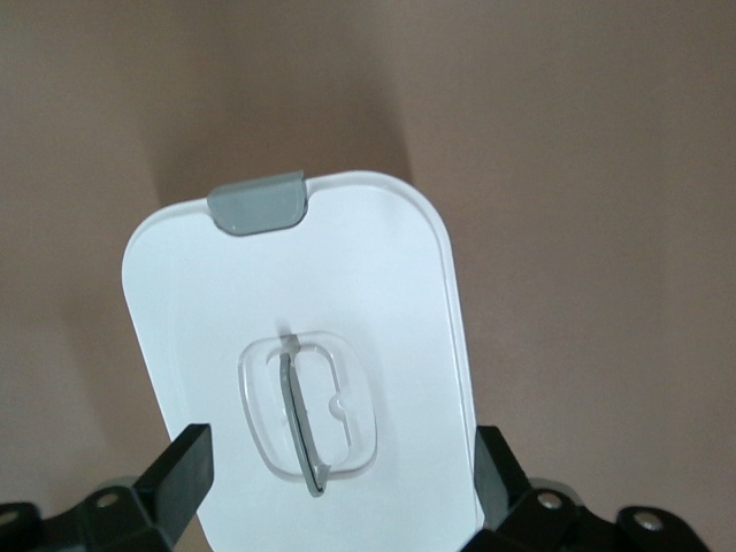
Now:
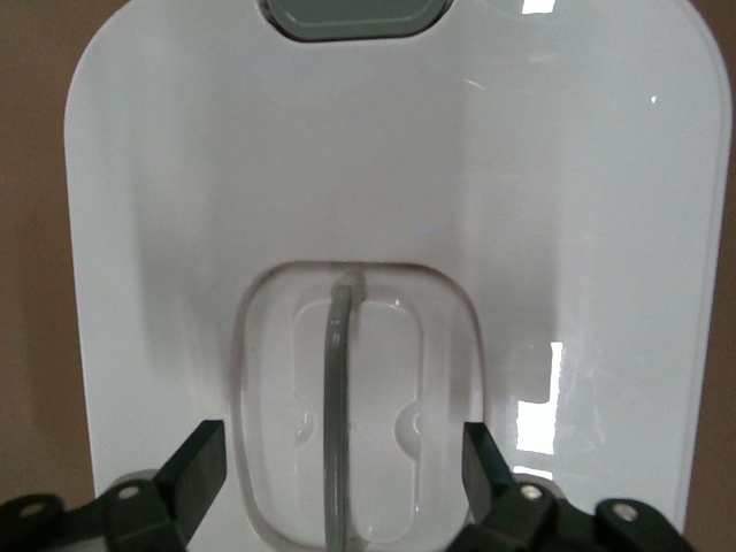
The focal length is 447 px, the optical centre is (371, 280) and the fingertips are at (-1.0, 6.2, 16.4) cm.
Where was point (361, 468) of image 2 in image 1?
[316, 430]
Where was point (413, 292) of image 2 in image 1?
[323, 342]
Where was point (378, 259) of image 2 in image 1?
[301, 331]
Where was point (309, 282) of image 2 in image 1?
[271, 347]
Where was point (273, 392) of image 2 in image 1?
[264, 402]
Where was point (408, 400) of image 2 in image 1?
[332, 393]
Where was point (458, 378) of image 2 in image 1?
[354, 378]
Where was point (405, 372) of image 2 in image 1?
[327, 380]
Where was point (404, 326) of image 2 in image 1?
[321, 359]
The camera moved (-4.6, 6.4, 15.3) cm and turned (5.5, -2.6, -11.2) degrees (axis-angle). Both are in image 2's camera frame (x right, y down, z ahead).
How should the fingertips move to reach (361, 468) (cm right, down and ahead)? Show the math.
Match in image 1: (316, 430)
Lens distortion: small
With the camera's turn undone = (316, 430) rotated by (-5.5, 2.6, 11.2) degrees = (302, 466)
Disparity in x = 302 - 361 = -59 px
Pixels from centre = 302 - 371 = -69 px
Depth = (focal length * move right - pixels from centre * move ahead) / disparity = (447 * (-4.6) - (-69) * 15.3) / (-59) = (-2056.2 - (-1055.7)) / (-59) = -1000.5 / (-59) = 17.0 cm
Right of the camera = (x - centre x) * depth / focal length = (361 - 371) * 17.0 / 447 = -0.4 cm
Down from the camera = (y - centre y) * depth / focal length = (468 - 280) * 17.0 / 447 = 7.1 cm
Offset = (right, down, depth) - fingertips = (-0.4, 7.1, 17.0) - (-1.0, 6.2, 16.4) = (0.6, 0.9, 0.6) cm
Between the fingers? yes
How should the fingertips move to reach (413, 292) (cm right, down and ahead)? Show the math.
Match in image 1: (323, 342)
Lens distortion: small
With the camera's turn undone = (323, 342) rotated by (-5.5, 2.6, 11.2) degrees = (327, 377)
Disparity in x = 327 - 413 = -86 px
Pixels from centre = 327 - 371 = -44 px
Depth = (focal length * move right - pixels from centre * move ahead) / disparity = (447 * (-4.6) - (-44) * 15.3) / (-86) = (-2056.2 - (-673.2)) / (-86) = -1383 / (-86) = 16.1 cm
Right of the camera = (x - centre x) * depth / focal length = (413 - 371) * 16.1 / 447 = 1.5 cm
Down from the camera = (y - centre y) * depth / focal length = (292 - 280) * 16.1 / 447 = 0.4 cm
Offset = (right, down, depth) - fingertips = (1.5, 0.4, 16.1) - (-1.0, 6.2, 16.4) = (2.5, -5.8, -0.3) cm
Between the fingers? no
